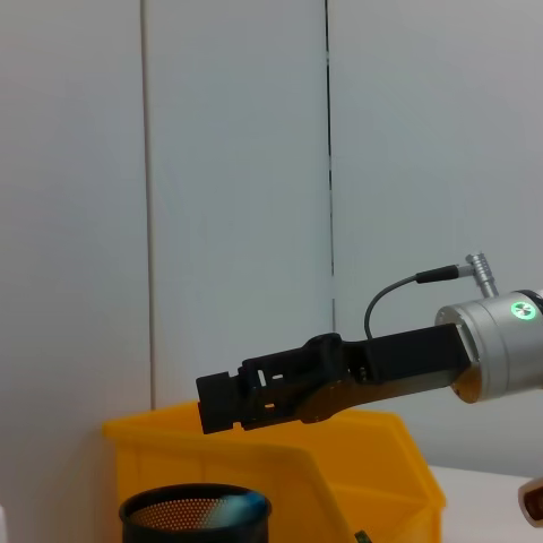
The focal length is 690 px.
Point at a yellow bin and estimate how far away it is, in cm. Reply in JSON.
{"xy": [343, 475], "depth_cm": 54.9}
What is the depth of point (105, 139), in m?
0.562
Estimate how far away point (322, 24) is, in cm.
94.8
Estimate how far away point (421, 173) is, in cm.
89.1
